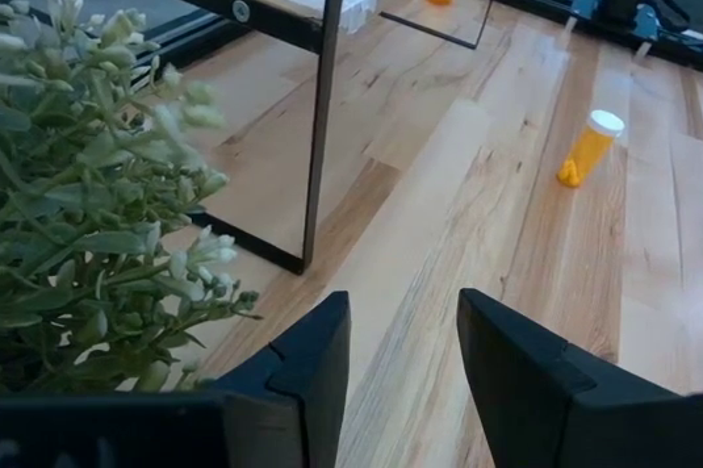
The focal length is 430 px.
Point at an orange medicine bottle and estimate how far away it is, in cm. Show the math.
Position in the image: (603, 126)
Edge pixels: (571, 185), (611, 113)
Size in the image = √((611 − 571)² + (185 − 113)²) = 82 px
Physical size ≈ 6.4 cm
Distance from the camera = focal length × physical size / size in the image = 430 × 6.4 / 82 = 33.6 cm
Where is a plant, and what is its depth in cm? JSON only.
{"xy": [75, 176], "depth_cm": 9.3}
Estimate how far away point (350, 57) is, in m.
0.452
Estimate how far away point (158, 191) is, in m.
0.105
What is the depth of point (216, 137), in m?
0.328
